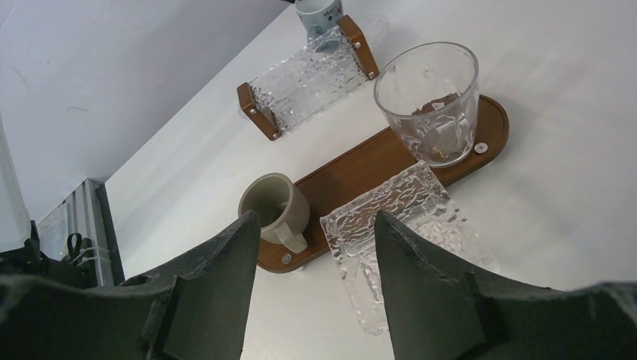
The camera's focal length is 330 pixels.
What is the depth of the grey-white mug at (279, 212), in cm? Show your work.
Physical span ~ 7.6 cm
Edges: (251, 185), (301, 233)
Span in the image = sqrt((301 - 251)**2 + (233 - 185)**2) = 69 px
Depth = focal length * physical span / span in the image = 330 * 7.6 / 69 = 36.3 cm
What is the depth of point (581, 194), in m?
0.270
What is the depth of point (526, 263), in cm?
26.3
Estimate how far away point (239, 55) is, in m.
0.711
